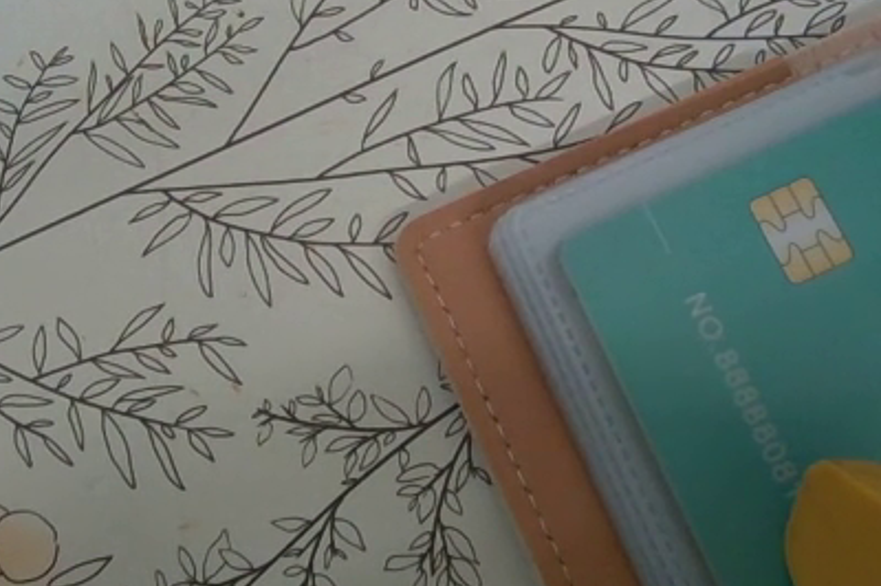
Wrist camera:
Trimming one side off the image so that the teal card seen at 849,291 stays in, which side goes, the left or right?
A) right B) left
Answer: B
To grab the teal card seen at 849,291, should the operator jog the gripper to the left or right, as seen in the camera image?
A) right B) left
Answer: A
